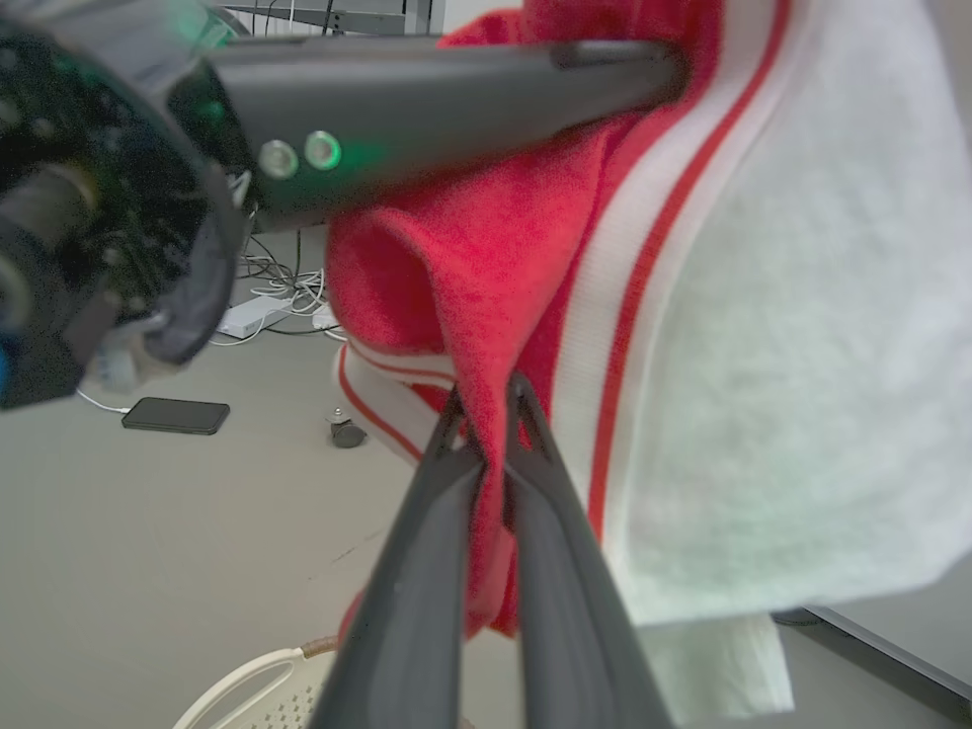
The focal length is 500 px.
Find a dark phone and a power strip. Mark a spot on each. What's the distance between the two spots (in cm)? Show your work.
Dark phone: pixel (173, 416), depth ≈ 89.6 cm
Power strip: pixel (259, 312), depth ≈ 123.7 cm
Offset across the image ≈ 22.5 cm
Depth offset = 123.7 − 89.6 = 34.1 cm
Straight-line distance = √(offset across the image² + depth offset²) = √(22.5² + 34.1²) = 40.9 cm
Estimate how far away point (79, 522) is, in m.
0.677
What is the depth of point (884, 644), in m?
0.606
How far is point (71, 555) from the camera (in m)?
0.629
